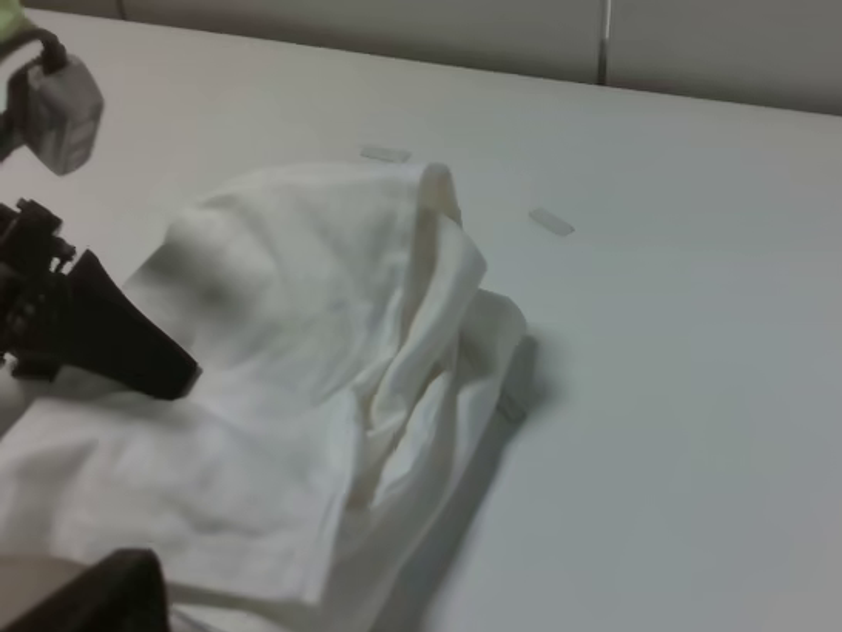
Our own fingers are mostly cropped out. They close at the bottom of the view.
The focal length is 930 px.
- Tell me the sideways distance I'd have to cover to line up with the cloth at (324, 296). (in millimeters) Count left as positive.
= 76
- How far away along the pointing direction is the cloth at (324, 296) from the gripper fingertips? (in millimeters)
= 287
